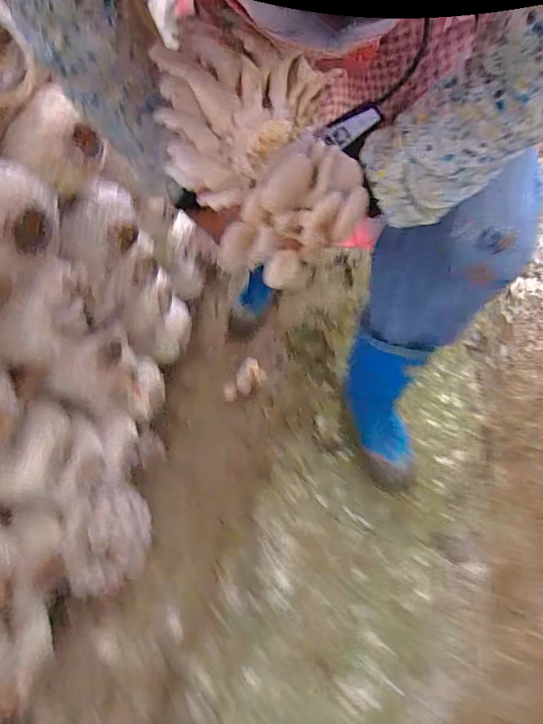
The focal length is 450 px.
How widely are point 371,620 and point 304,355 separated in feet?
1.764

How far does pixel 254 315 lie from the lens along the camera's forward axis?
44.45 inches

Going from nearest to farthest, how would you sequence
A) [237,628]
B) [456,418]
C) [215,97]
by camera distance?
[215,97] → [237,628] → [456,418]

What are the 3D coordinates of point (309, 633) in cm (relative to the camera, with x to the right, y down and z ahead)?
(5.8, 42.1, 69.8)

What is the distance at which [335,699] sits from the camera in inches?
25.75

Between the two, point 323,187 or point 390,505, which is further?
point 390,505

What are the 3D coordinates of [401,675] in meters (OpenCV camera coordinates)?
(0.191, 0.459, 0.659)

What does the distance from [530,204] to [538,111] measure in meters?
0.125

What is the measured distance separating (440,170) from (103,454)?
2.178 feet

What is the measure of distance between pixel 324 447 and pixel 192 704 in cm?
45.7

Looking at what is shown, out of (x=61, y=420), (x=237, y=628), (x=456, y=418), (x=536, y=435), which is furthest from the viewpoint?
(x=536, y=435)

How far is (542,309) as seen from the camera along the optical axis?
1.072 m

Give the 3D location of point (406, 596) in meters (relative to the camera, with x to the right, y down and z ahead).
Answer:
(0.210, 0.364, 0.699)

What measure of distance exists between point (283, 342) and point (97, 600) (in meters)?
0.645

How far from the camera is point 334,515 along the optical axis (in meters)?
0.771

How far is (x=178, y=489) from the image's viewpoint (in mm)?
940

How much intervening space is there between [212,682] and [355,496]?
14.29 inches

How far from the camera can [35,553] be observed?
650 millimetres

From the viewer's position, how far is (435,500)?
2.494 feet

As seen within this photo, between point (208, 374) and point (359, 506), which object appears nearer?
point (359, 506)

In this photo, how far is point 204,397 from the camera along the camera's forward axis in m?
1.035

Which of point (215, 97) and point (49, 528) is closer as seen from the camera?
point (215, 97)

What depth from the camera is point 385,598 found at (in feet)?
2.301
